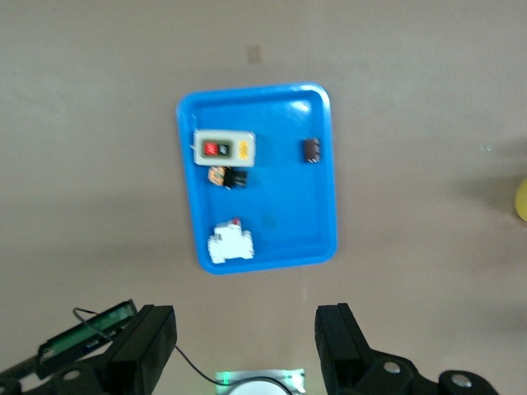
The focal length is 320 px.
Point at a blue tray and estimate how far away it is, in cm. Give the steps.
Location: (286, 207)
Endpoints: (251, 88), (267, 268)
Apparent size = √((267 − 251)² + (268 − 88)²) = 181 px
Real size ≈ 32.9 cm
Distance = focal length × real size ÷ apparent size = 320 × 32.9 ÷ 181 = 58.2 cm
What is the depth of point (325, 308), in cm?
18.5
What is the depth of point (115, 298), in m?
0.64
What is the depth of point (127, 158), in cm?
57.9
